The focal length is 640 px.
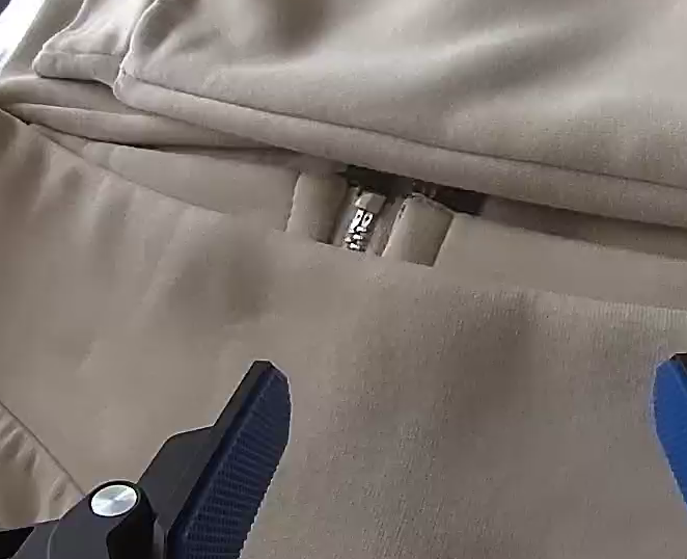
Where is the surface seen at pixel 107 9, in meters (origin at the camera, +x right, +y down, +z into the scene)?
(-0.101, -0.105, 0.234)

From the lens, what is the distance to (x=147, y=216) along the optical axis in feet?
0.593

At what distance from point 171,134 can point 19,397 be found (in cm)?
9.4

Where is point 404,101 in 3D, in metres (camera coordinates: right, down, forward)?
(0.014, -0.041, 0.145)

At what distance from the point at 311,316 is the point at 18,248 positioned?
0.124m

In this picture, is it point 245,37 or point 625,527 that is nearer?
point 625,527

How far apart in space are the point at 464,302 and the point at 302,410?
4.2 cm

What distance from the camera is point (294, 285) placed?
14.9cm

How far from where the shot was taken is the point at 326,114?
0.512 feet

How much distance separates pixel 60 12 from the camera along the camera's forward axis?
26.0 cm

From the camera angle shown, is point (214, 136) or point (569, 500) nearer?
point (569, 500)

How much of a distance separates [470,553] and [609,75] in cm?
10.6

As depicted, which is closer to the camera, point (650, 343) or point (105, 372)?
point (650, 343)

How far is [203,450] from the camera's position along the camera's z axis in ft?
0.302

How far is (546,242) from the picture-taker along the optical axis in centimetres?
13.0

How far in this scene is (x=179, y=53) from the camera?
7.67 inches

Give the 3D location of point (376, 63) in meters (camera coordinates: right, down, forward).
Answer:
(0.007, -0.055, 0.157)

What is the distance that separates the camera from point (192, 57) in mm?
191

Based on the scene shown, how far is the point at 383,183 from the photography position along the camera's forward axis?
15.4 centimetres

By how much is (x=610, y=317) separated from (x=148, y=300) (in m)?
0.117

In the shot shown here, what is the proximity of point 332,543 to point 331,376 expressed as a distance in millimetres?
36
